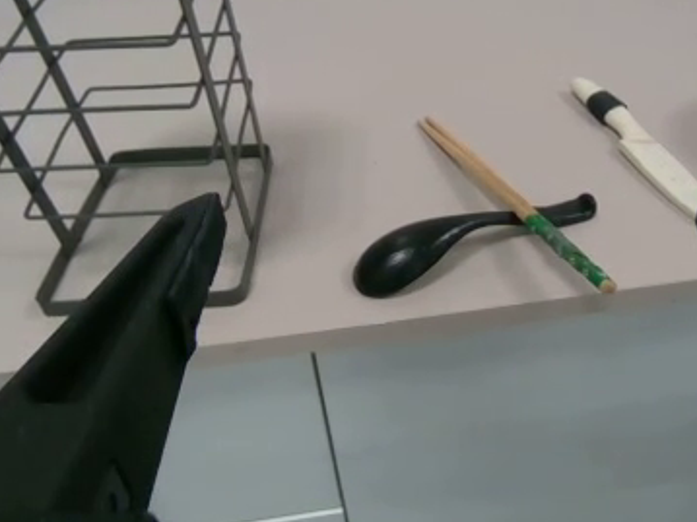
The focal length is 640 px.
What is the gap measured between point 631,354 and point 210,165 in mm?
319

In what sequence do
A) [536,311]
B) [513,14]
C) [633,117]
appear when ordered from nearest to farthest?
[536,311] → [633,117] → [513,14]

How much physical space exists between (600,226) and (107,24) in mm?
561

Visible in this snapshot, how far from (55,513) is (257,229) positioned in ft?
1.11

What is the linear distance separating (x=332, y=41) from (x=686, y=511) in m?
0.57

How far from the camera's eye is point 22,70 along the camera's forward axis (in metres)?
0.62

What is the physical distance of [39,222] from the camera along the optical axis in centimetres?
44.2

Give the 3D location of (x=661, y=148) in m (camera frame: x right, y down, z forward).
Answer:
(0.221, -0.080, 0.428)

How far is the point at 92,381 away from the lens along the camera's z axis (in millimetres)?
93

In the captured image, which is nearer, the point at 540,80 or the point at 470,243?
the point at 470,243

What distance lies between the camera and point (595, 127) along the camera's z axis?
470mm

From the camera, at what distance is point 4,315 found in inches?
15.05

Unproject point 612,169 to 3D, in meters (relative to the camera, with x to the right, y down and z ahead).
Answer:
(0.185, -0.064, 0.427)

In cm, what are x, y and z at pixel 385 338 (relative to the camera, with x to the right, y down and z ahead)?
(2.0, 4.2, 34.7)

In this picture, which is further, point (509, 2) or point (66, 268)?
point (509, 2)

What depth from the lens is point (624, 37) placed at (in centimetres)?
58.6

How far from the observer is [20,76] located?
605 millimetres

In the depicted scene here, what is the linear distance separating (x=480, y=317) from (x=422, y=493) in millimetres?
219

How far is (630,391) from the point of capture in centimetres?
42.9

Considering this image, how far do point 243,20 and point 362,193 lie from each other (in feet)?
1.13

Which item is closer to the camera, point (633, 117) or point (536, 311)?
point (536, 311)

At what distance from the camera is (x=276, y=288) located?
37.3 cm

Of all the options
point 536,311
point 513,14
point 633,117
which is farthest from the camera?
point 513,14
